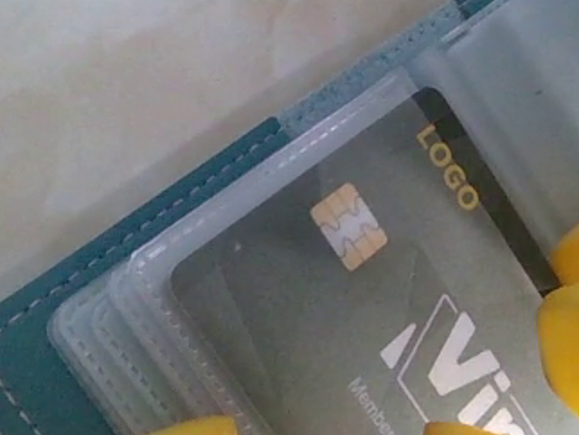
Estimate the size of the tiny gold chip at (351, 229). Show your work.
Real span ≈ 1.1 cm
Edge pixels: (329, 196), (369, 256)
Span in the image = sqrt((369 - 329)^2 + (256 - 196)^2) = 72 px
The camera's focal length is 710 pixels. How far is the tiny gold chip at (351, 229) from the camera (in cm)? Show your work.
Depth = focal length * real span / span in the image = 710 * 1.1 / 72 = 10.8 cm
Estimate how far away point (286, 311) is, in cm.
10.0
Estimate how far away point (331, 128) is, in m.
0.108
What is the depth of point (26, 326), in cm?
9.2
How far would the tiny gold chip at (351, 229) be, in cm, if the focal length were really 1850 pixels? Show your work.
Depth = focal length * real span / span in the image = 1850 * 1.1 / 72 = 28.3 cm
